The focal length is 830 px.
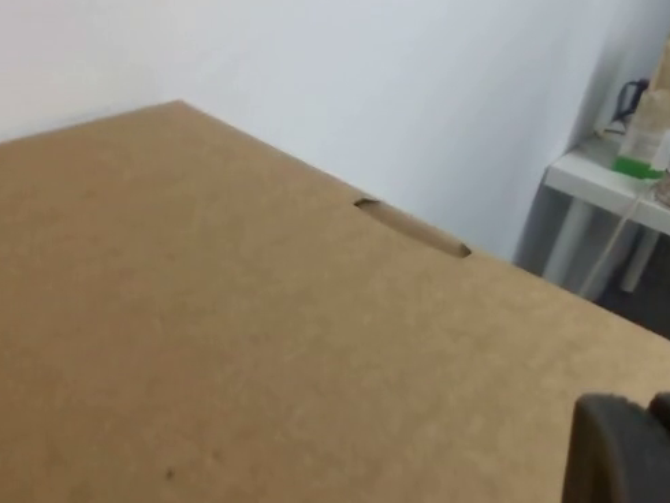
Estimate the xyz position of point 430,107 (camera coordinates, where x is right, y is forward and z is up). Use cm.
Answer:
(9.3, 81.7, 14.1)

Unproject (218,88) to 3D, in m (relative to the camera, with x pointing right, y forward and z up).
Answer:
(-0.077, 0.545, 0.107)

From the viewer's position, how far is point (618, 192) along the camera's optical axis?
120.4 centimetres

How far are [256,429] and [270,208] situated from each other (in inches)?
5.88

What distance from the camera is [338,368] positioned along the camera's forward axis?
0.957 feet

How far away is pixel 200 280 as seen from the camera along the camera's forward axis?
32.9 centimetres

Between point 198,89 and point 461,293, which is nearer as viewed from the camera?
point 461,293

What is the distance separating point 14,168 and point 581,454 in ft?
1.14

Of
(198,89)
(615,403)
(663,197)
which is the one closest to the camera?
(615,403)

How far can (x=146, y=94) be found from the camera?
49.3 cm

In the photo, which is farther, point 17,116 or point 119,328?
point 17,116

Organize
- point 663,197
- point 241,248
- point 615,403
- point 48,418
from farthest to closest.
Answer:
point 663,197 > point 241,248 > point 48,418 > point 615,403

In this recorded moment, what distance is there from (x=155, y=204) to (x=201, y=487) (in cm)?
17.4

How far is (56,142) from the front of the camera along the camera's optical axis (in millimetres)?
427

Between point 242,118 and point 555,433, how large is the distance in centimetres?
36.6

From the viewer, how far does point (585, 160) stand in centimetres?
129.1

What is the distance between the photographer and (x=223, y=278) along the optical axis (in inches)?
13.12

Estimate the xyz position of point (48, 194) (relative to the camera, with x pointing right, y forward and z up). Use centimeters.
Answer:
(-13.0, 37.8, 2.6)

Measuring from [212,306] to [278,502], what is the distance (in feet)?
0.32

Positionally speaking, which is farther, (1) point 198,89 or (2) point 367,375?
(1) point 198,89

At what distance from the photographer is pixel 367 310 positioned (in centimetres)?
32.5

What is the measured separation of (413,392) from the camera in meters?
0.29
